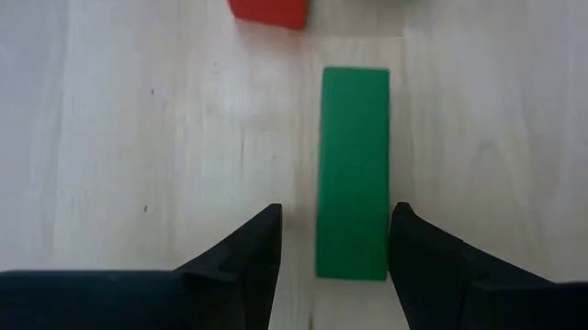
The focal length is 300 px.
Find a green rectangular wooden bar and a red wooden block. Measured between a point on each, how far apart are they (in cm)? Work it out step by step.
Green rectangular wooden bar: pixel (354, 195), depth ≈ 9.8 cm
Red wooden block: pixel (277, 16), depth ≈ 11.4 cm
Gap across the image ≈ 7.3 cm
Depth gap = 11.4 − 9.8 = 1.6 cm
Distance = √(gap across the image² + depth gap²) = √(7.3² + 1.6²) = 7.5 cm
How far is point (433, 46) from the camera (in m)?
0.124
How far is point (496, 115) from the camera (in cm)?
12.0
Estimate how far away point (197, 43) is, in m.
0.125
